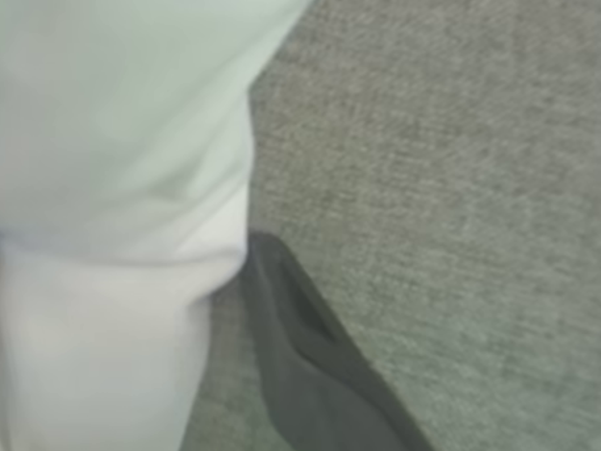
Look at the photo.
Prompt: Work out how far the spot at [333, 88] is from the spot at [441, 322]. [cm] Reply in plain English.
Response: It's about 4.1 cm.

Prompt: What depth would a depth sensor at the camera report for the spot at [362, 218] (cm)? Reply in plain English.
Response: Somewhere near 11.2 cm.

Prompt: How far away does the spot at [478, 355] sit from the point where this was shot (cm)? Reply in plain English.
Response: 11.6 cm or so.

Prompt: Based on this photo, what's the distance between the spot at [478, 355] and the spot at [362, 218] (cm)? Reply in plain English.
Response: Close to 2.7 cm.

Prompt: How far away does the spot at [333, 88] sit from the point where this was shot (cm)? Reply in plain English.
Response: 11.1 cm, roughly.

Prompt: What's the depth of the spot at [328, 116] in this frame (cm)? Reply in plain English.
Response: Approximately 11.1 cm.

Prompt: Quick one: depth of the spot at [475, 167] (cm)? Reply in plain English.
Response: The camera is 11.5 cm from the spot at [475, 167].

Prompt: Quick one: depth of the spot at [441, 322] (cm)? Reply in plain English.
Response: The camera is 11.5 cm from the spot at [441, 322].

